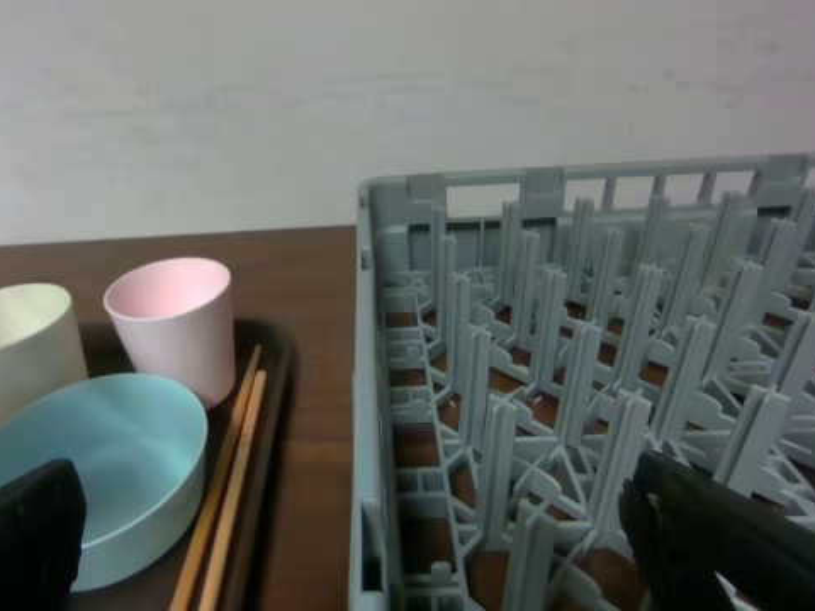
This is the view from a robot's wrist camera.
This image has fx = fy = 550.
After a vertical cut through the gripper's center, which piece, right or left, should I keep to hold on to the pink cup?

left

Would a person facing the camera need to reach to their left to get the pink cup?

no

